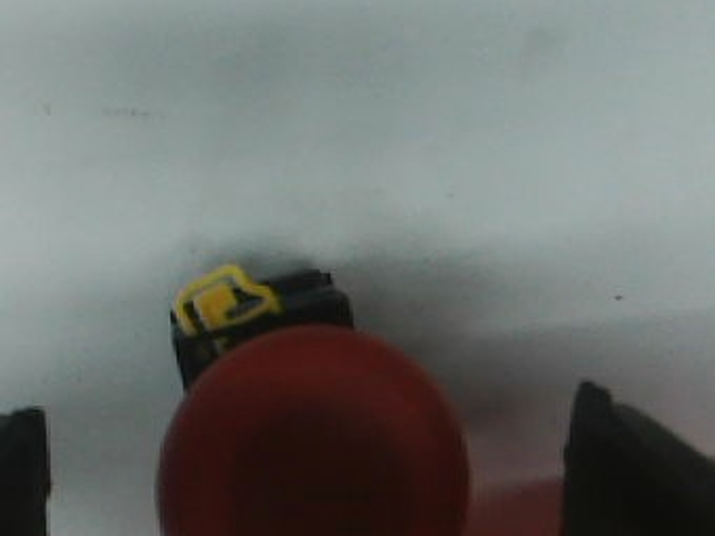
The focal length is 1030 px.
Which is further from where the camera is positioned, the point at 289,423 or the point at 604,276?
the point at 604,276

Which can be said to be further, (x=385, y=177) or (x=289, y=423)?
(x=385, y=177)

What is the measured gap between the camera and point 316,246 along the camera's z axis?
20.4cm

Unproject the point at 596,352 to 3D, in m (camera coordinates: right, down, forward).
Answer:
(0.048, 0.017, 0.213)

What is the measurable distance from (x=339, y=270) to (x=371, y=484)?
0.256 feet

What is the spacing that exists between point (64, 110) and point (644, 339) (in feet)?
0.408

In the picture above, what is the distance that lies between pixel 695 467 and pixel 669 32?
0.136m

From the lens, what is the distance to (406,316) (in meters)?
0.207

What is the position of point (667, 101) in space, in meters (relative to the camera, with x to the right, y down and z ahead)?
(0.063, -0.034, 0.214)

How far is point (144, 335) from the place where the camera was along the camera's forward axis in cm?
19.9

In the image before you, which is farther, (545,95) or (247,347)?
(545,95)

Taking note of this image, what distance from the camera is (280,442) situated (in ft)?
0.429

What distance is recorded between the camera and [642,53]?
213 millimetres

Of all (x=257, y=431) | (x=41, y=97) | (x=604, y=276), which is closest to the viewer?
(x=257, y=431)

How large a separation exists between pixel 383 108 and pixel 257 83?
26 millimetres

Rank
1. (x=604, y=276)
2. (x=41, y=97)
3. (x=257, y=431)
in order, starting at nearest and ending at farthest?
(x=257, y=431) → (x=41, y=97) → (x=604, y=276)

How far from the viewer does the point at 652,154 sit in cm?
21.4

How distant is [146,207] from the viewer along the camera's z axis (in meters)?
0.198

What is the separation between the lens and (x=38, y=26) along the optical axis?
191mm

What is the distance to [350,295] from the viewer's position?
20.6cm

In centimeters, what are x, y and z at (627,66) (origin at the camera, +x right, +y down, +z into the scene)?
(5.5, -4.1, 21.2)

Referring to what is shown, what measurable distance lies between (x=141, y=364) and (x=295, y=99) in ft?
0.197

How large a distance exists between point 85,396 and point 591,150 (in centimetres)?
11.2
